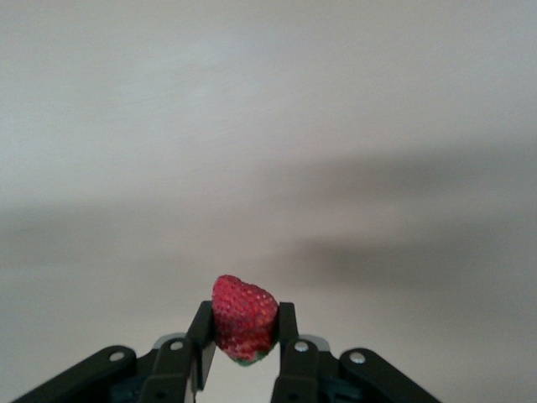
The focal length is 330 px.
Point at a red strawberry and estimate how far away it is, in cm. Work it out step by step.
Location: (245, 310)
Edges: (245, 283), (245, 364)
Apparent size = 364 - 283 = 81 px
Actual size: about 3.4 cm
Depth = focal length * actual size / apparent size = 330 * 3.4 / 81 = 13.9 cm
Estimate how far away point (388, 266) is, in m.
0.26
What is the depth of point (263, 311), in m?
0.14
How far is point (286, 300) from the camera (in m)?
0.28
